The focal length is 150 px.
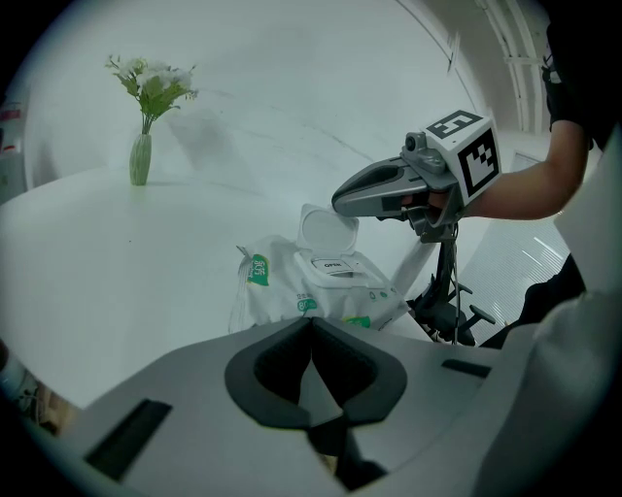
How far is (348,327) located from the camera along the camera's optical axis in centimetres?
8.9

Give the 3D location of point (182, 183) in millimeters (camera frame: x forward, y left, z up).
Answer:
(369, 434, 212)

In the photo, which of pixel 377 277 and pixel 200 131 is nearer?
pixel 377 277

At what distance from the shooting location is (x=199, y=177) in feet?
1.542

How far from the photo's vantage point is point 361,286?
144 mm

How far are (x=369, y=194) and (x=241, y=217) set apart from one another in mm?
288

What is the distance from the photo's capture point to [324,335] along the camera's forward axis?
0.088 metres

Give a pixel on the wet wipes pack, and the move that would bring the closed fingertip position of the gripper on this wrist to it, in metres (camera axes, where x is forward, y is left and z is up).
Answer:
(312, 285), offset (0.021, 0.009, 0.018)

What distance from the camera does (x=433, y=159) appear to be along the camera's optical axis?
12.0 centimetres

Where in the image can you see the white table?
(116, 244)

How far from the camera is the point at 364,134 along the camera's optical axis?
0.586m

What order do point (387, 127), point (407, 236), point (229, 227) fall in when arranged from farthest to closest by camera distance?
1. point (407, 236)
2. point (387, 127)
3. point (229, 227)

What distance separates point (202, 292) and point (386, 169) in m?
0.265

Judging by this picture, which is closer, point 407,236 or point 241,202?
point 241,202

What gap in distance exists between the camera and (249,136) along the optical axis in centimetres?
46.1

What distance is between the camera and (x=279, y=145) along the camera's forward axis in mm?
513

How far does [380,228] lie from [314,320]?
979mm

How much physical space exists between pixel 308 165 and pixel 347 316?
635 mm

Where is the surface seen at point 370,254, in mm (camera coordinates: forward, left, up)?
(1052, -430, -54)
